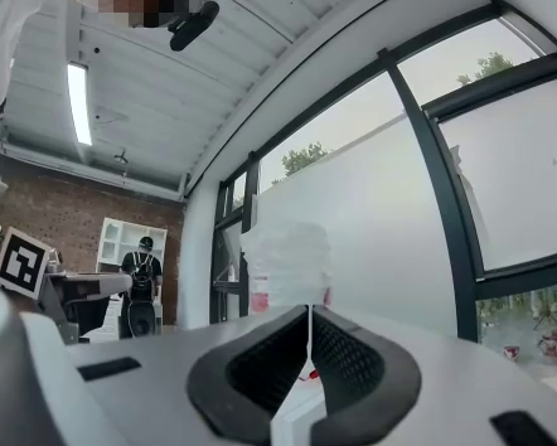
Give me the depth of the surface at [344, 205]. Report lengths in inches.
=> It's about 41.6 inches away.
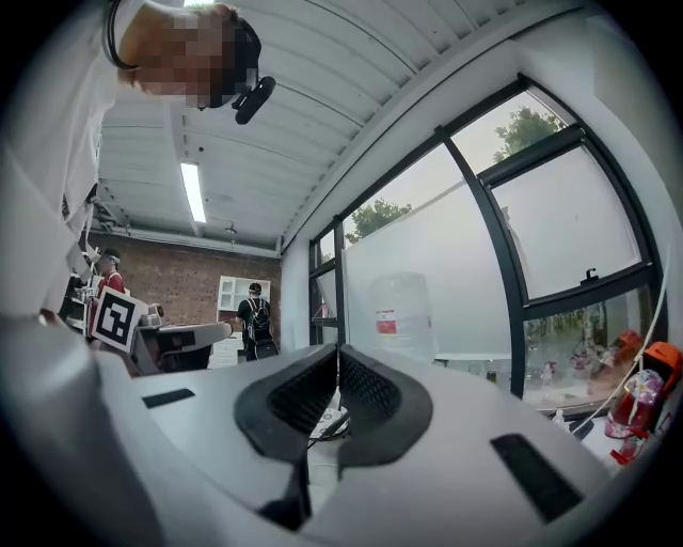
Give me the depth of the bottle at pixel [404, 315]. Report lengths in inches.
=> It's about 23.5 inches away.
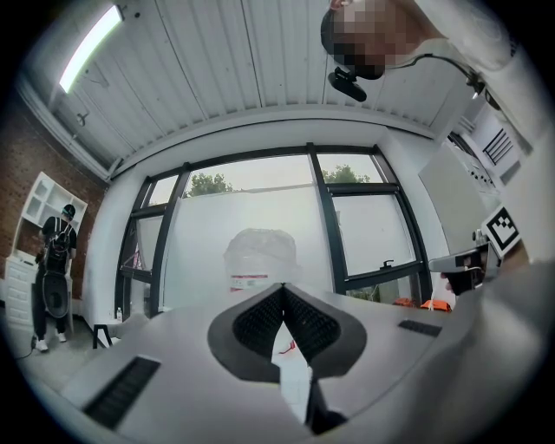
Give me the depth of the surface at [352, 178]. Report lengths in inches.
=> It's about 50.4 inches away.
